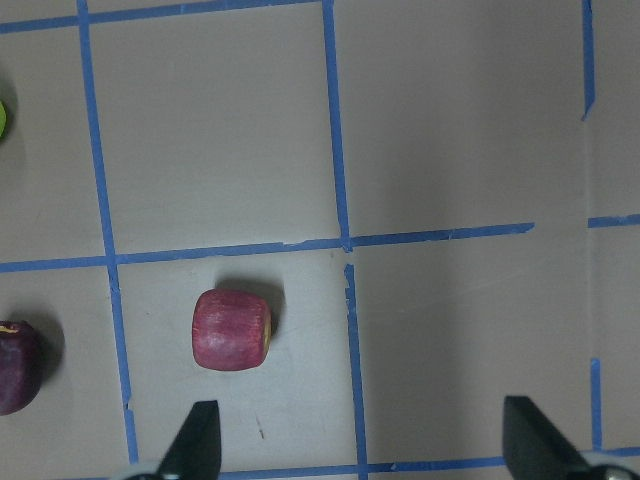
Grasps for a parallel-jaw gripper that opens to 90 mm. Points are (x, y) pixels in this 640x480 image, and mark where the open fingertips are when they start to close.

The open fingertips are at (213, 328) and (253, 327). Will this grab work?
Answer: No

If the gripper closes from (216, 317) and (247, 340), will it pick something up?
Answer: No

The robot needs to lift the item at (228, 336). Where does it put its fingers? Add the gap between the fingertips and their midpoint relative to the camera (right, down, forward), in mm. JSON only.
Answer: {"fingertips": [[188, 324], [280, 327]], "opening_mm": 86, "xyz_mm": [-83, 79, 434]}

